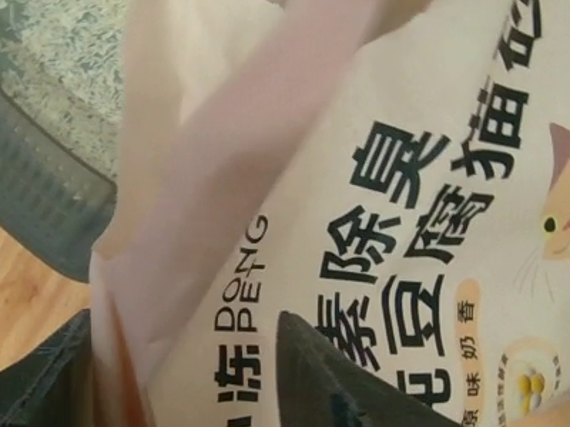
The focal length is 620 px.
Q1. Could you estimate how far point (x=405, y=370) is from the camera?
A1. 193 mm

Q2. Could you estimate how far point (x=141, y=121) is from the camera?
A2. 127 mm

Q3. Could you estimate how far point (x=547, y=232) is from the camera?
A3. 223 mm

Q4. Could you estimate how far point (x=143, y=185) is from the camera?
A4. 123 mm

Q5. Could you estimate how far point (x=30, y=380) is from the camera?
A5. 93 mm

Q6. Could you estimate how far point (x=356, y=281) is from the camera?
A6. 182 mm

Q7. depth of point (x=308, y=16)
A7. 142 mm

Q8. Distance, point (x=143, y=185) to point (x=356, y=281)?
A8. 81 mm

